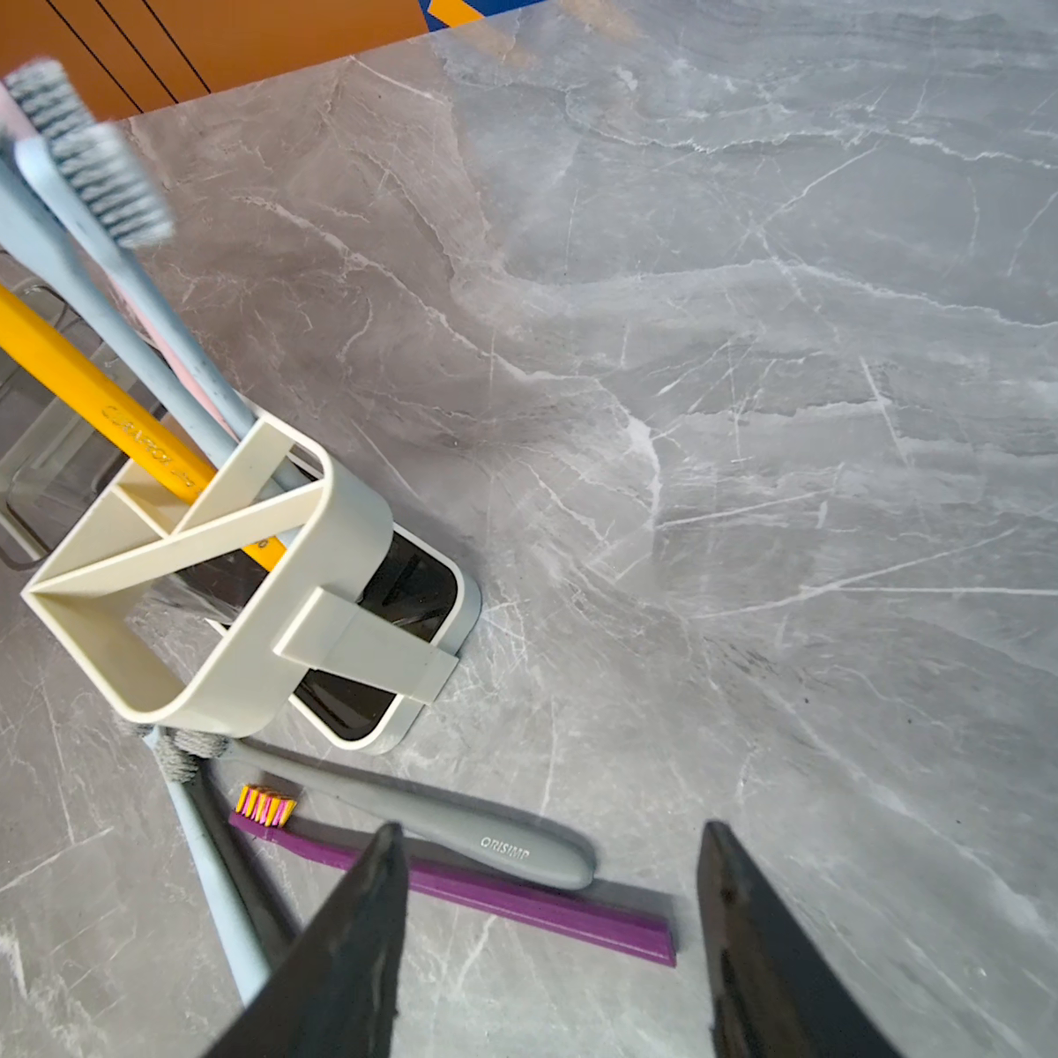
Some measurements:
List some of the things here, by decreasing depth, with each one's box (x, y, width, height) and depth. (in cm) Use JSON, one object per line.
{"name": "light blue toothbrush", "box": [145, 727, 132, 279], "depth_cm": 22.9}
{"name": "gray toothbrush", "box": [175, 730, 419, 160], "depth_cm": 21.7}
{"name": "purple toothbrush", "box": [229, 812, 447, 154], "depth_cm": 19.3}
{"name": "white toothbrush holder", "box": [22, 413, 459, 340], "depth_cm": 15.9}
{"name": "light blue toothbrush", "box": [13, 124, 243, 312], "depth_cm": 12.8}

